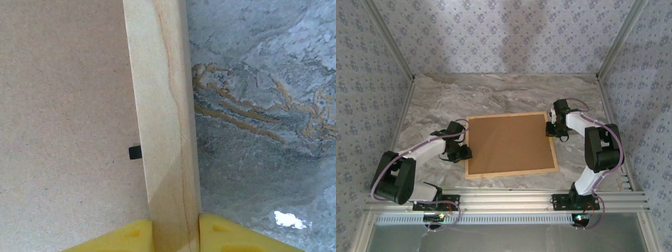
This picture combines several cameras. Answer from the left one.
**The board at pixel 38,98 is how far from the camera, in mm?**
104 millimetres

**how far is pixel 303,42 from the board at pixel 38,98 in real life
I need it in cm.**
9.3 centimetres

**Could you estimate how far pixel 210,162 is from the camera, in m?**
0.095 metres

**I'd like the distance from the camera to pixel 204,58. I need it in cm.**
8.6 centimetres

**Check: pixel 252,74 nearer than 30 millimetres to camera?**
No

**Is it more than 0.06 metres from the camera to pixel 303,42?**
Yes

